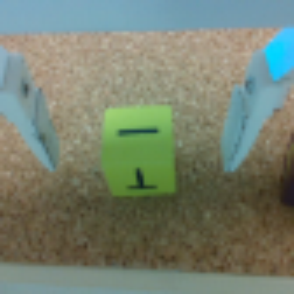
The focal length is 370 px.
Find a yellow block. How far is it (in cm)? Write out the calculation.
Location: (145, 152)
Edges: (103, 150), (173, 150)
Apparent size = 173 − 103 = 70 px
True size ≈ 3.1 cm
Depth = focal length × true size ÷ apparent size = 370 × 3.1 ÷ 70 = 16.4 cm
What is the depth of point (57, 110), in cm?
23.7
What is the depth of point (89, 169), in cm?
21.1
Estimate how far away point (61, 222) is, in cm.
19.5
